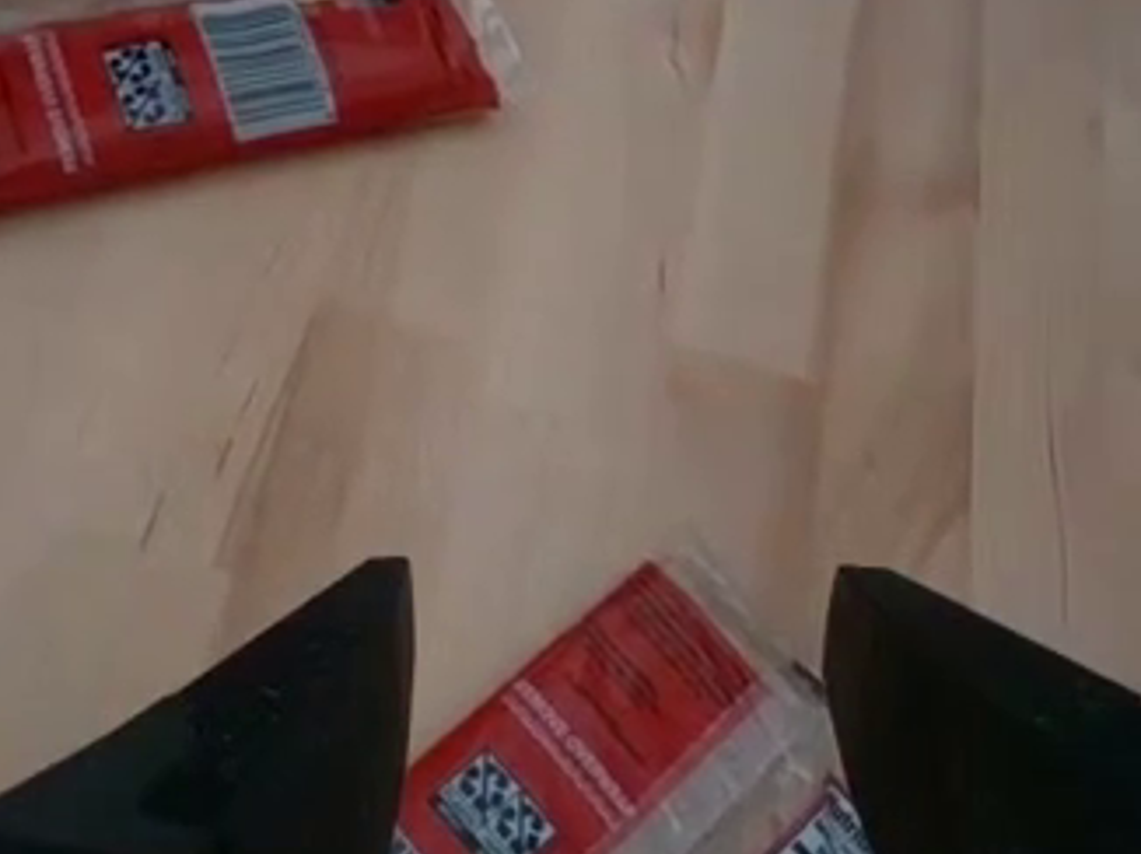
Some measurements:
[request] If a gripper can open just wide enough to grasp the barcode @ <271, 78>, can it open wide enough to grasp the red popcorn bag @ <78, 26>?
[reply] no
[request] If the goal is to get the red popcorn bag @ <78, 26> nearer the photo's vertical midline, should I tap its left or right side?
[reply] left
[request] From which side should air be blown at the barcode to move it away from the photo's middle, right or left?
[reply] right
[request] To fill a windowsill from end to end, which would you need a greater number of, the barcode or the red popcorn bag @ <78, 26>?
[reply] the barcode
